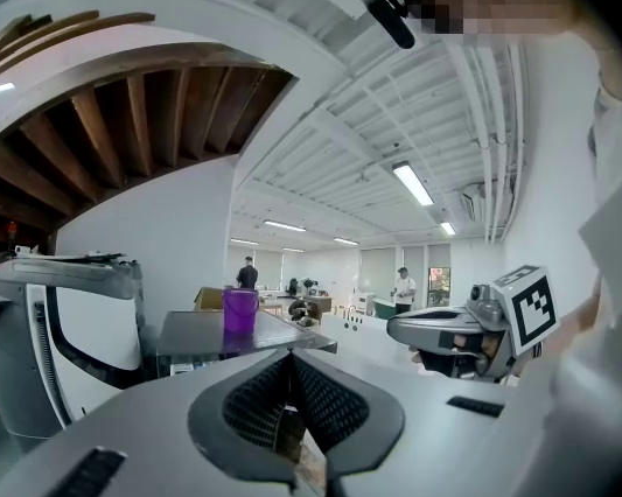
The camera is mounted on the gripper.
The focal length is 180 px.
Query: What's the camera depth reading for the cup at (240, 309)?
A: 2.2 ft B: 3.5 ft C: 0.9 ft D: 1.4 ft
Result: A
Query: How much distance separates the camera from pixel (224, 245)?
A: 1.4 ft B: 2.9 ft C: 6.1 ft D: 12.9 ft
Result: C
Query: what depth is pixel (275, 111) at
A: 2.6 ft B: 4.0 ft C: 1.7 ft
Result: B
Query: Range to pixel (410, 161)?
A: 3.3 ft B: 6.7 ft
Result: B
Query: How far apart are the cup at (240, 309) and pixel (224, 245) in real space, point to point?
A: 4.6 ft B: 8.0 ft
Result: A
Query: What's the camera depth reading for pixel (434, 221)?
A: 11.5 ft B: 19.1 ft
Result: A
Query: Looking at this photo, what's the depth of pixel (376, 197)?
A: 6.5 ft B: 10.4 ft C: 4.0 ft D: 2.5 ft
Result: B
